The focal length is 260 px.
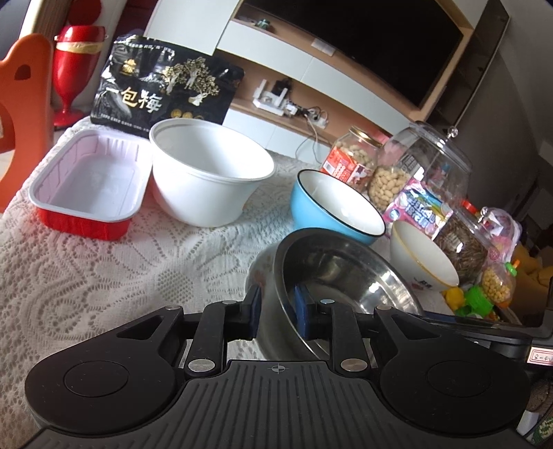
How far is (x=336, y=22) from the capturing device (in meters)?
1.31

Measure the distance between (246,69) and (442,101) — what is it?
1.83m

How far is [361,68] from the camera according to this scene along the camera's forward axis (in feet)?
5.36

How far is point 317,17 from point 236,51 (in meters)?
0.62

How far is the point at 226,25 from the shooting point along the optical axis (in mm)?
1137

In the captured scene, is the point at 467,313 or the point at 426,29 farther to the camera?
the point at 426,29

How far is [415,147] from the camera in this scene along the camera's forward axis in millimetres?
553

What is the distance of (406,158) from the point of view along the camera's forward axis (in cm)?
56.7

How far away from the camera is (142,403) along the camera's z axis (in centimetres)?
4.2

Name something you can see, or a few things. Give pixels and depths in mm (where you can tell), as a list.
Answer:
- red rectangular tray (86, 183): 238 mm
- yellow-rimmed bowl (425, 259)
- blue bowl (332, 207)
- black snack bag (162, 90): 335 mm
- paper bowl (207, 176): 219 mm
- metal basin (259, 273)

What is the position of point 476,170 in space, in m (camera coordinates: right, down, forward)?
(2.709, -0.785, 2.697)

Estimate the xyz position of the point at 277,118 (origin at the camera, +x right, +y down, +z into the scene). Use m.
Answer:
(-0.004, -0.775, 1.714)

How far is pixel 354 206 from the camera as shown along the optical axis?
1.273 feet

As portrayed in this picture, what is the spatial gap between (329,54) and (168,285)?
1.93m

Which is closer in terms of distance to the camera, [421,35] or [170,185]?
[170,185]

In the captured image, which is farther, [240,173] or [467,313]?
[467,313]

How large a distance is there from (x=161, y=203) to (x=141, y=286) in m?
0.10

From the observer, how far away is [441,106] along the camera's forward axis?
1.92 m
